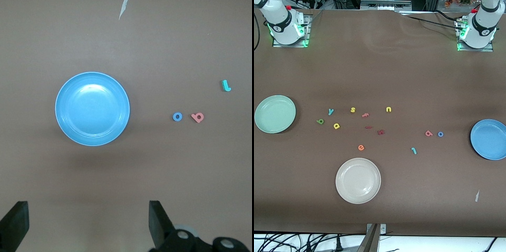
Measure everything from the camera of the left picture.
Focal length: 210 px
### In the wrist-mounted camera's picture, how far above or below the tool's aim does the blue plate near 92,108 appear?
7.9 centimetres up relative to the gripper axis.

